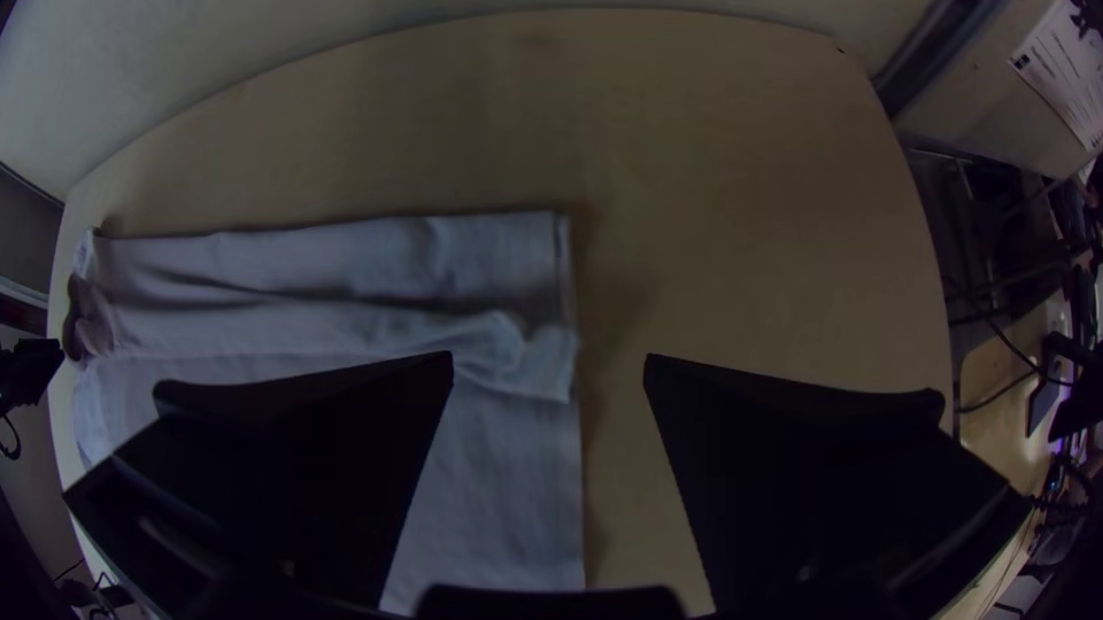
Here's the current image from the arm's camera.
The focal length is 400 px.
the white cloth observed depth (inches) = 6.8
